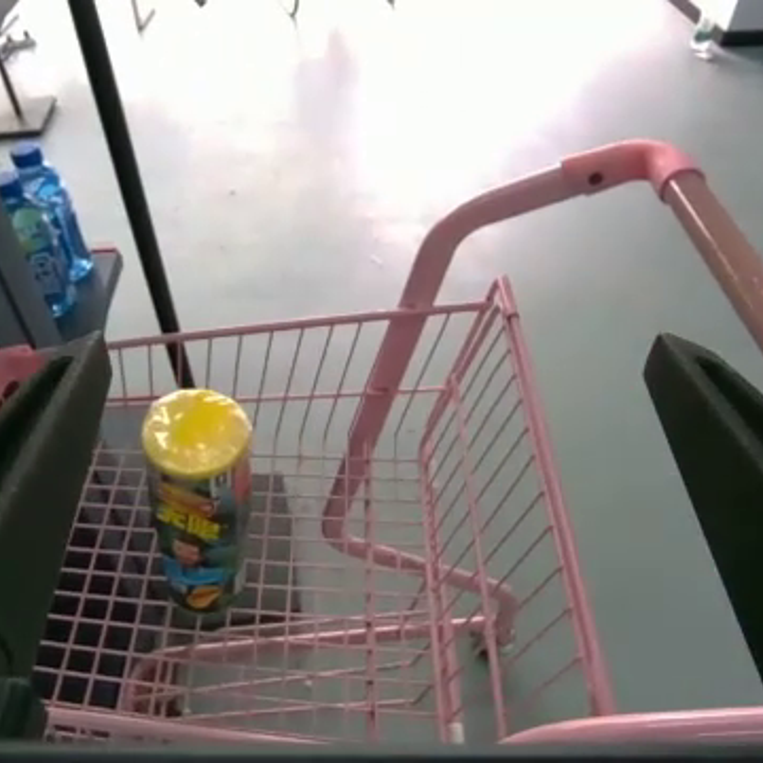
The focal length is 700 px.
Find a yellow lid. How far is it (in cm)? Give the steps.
Position in the image: (193, 431)
Edges: (143, 434), (251, 434)
Apparent size = 251 - 143 = 108 px
True size ~ 6.8 cm
Distance from the camera = focal length * true size / apparent size = 700 * 6.8 / 108 = 44.1 cm
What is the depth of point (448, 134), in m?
2.282
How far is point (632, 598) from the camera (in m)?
1.246
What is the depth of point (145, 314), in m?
1.765
